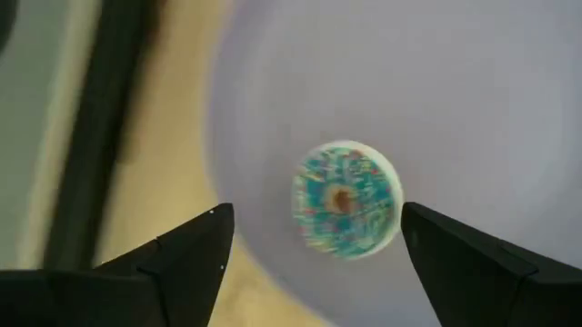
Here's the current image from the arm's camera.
depth of the tiny donut at (346, 200)
Options: 12.1 centimetres | 6.3 centimetres
=> 12.1 centimetres
How far is the spot at pixel (102, 144) from me, looking through this camera?
Options: 14.0 centimetres | 6.5 centimetres
=> 14.0 centimetres
Where along the depth axis is the spot at pixel (390, 182), counting from the camera?
Options: 19.6 centimetres | 11.9 centimetres | 7.2 centimetres
=> 11.9 centimetres
What distance is there between the tiny donut at (346, 200) and the spot at pixel (346, 18)?
Options: 7.7 centimetres | 3.1 centimetres | 1.9 centimetres | 4.9 centimetres
=> 7.7 centimetres
Find the depth of the spot at pixel (471, 83).
Options: 5.9 centimetres | 1.3 centimetres | 12.5 centimetres | 2.7 centimetres
=> 12.5 centimetres
